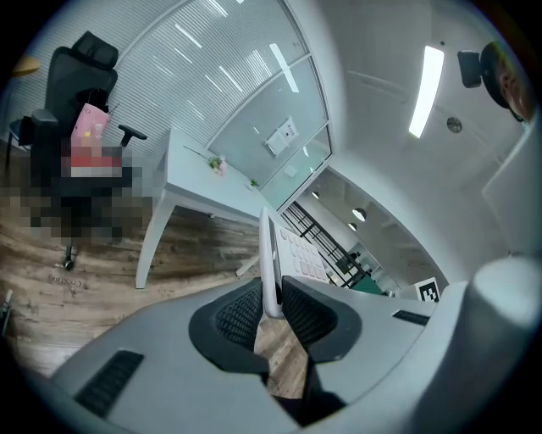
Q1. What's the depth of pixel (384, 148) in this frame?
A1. The depth at pixel (384, 148) is 2.08 m.

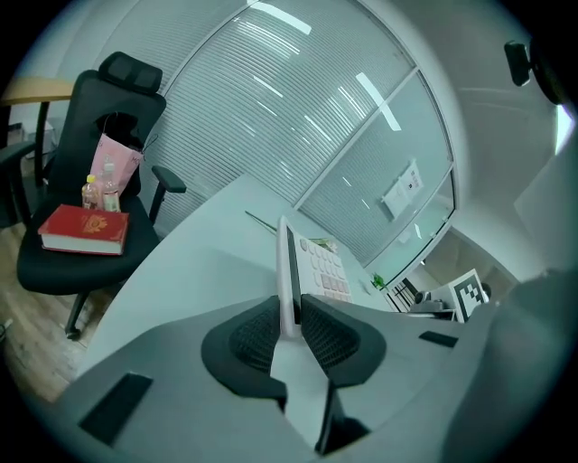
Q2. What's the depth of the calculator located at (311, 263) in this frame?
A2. The depth at the calculator located at (311, 263) is 0.14 m.

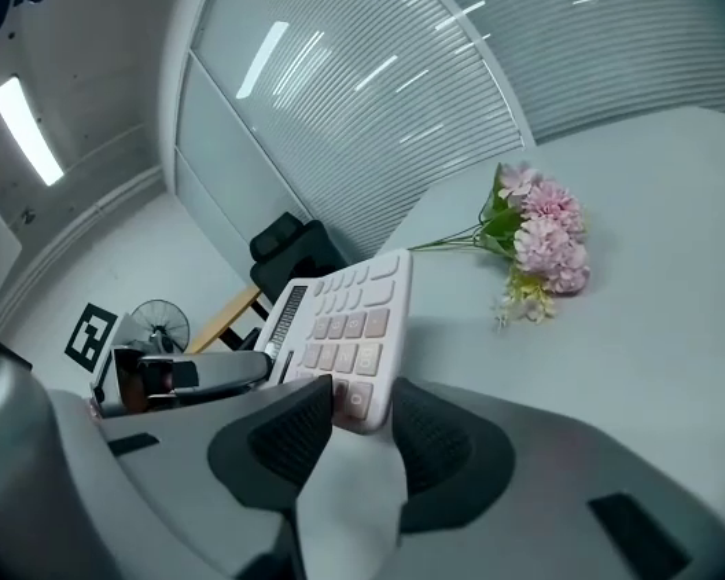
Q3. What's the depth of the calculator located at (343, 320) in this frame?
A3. The depth at the calculator located at (343, 320) is 0.14 m.

